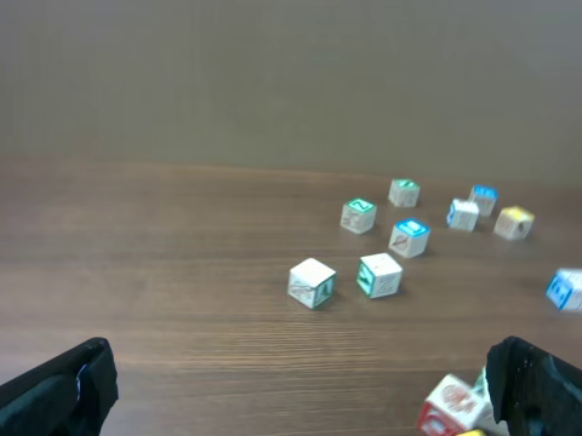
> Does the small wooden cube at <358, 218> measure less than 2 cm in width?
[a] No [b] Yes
a
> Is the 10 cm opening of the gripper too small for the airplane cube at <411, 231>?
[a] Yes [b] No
b
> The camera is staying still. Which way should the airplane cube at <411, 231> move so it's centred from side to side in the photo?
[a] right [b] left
b
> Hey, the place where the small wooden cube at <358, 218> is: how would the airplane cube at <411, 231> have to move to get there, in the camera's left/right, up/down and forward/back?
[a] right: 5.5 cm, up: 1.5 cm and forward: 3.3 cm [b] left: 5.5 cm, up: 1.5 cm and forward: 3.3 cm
b
